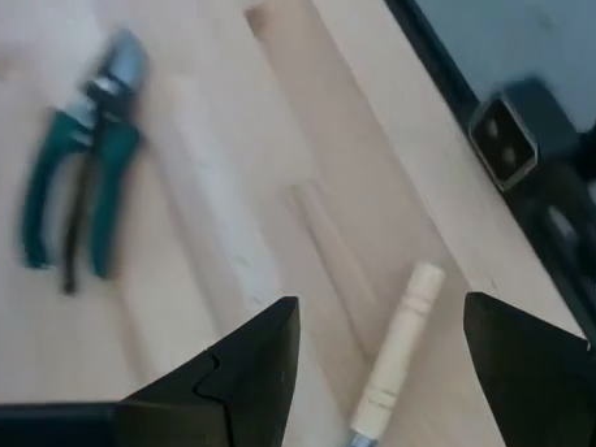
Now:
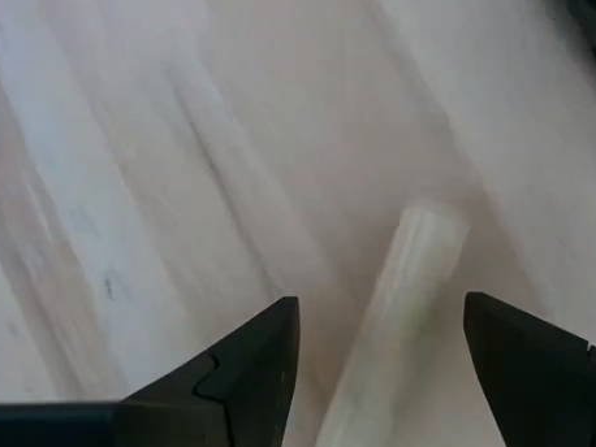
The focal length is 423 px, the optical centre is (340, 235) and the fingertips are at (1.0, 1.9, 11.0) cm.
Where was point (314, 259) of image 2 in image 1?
[366, 289]
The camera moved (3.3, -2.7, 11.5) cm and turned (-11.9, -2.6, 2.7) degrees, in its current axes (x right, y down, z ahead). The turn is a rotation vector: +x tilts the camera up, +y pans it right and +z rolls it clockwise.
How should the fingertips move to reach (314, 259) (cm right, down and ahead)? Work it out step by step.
Match in image 1: (366, 289)
Lens distortion: small
With the camera's turn undone = (366, 289) rotated by (11.9, 2.6, -2.7) degrees = (386, 199)
Shift in x = 386 − 314 = 72 px
Pixels from centre = 386 − 340 = 46 px
Depth = (focal length × move right − pixels from centre × move ahead) / shift = (423 × 3.3 − 46 × 11.5) / 72 = (1395.9 − 529) / 72 = 866.9 / 72 = 12.0 cm
Right of the camera = (x − centre x) × depth / focal length = (314 − 340) × 12.0 / 423 = -0.7 cm
Down from the camera = (y − centre y) × depth / focal length = (259 − 235) × 12.0 / 423 = 0.7 cm
Offset = (right, down, depth) − fingertips = (-0.7, 0.7, 12.0) − (1.0, 1.9, 11.0) = (-1.7, -1.2, 1.0) cm
Is that point where the fingertips would close? maybe
